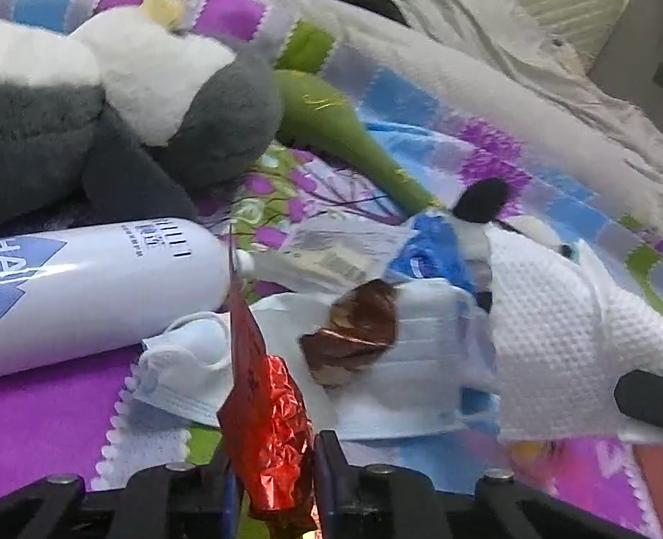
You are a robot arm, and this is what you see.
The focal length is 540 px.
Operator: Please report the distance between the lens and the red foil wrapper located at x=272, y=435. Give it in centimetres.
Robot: 11.6 centimetres
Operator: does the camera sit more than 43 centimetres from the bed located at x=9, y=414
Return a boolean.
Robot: false
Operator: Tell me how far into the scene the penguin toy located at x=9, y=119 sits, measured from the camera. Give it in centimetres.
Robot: 20.9 centimetres
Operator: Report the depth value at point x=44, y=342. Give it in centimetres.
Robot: 19.6 centimetres
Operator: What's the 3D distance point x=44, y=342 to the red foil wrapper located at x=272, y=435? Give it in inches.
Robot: 5.2 inches
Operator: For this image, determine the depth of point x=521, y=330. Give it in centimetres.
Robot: 22.8 centimetres
